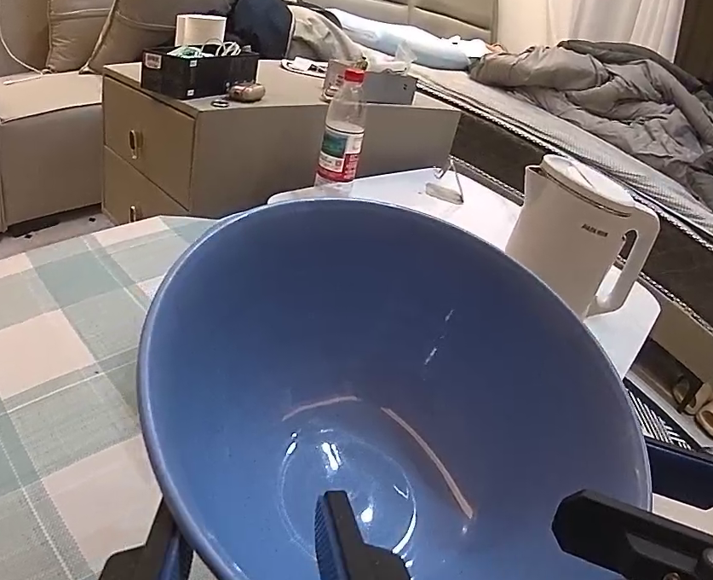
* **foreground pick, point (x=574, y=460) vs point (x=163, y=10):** Point (x=574, y=460).
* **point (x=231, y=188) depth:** 87.1 cm.
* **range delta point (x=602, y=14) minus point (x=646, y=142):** 87.5 cm.
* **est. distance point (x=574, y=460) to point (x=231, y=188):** 79.0 cm.
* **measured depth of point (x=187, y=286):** 14.3 cm.
